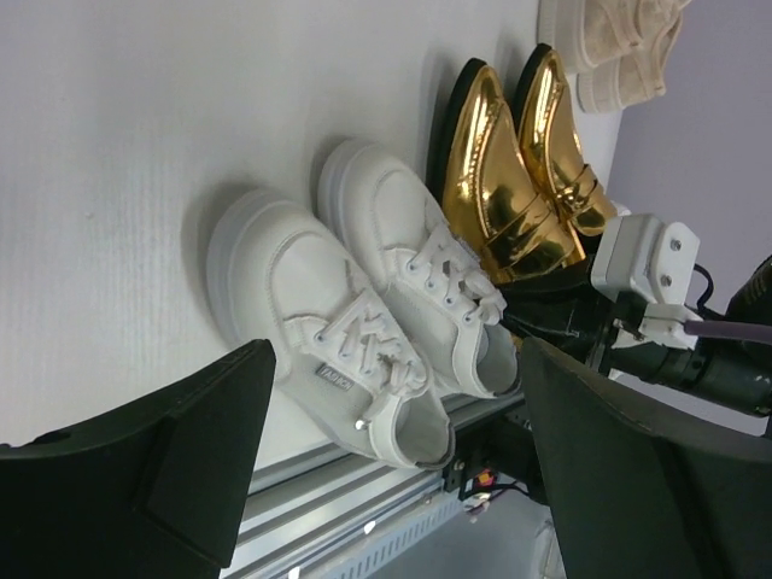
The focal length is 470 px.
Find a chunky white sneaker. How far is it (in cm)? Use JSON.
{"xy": [285, 284], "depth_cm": 25.4}
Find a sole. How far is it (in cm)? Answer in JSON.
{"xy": [440, 150], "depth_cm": 37.4}
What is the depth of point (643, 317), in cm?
24.9
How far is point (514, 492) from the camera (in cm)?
70.6
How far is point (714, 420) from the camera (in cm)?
70.7
